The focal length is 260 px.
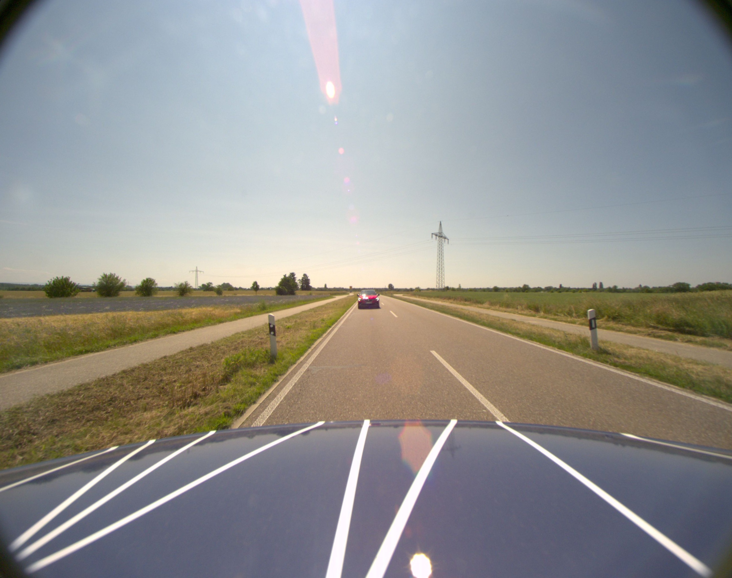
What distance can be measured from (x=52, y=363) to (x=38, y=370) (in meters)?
0.40

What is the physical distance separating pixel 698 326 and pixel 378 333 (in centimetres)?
1135

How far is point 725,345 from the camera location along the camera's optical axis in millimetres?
7829

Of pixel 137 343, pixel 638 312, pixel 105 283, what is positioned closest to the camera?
pixel 137 343

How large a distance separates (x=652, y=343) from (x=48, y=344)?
1880 centimetres

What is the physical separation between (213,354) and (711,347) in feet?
48.4

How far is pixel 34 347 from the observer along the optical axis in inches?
270

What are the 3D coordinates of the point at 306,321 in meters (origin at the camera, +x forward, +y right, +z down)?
(14.57, -3.44, 1.67)

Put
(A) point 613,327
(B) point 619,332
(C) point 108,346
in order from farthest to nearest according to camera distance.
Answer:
(A) point 613,327, (B) point 619,332, (C) point 108,346

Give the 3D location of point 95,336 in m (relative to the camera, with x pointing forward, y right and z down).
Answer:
(8.55, -9.06, 1.48)

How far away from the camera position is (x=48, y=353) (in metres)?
7.21

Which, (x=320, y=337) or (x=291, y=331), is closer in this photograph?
(x=320, y=337)

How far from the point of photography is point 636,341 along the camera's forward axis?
9.08m

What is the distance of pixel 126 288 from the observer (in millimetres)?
61899

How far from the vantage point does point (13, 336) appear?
7.28 metres

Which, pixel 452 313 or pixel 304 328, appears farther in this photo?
pixel 452 313

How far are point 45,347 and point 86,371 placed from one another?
9.06 ft

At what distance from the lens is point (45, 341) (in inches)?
291

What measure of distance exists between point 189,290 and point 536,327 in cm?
7977

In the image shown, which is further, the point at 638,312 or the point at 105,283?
the point at 105,283

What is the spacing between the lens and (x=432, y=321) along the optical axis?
41.8ft

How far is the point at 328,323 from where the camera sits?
12.1 m

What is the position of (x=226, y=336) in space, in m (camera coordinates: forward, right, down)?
(10.25, -5.62, 1.79)
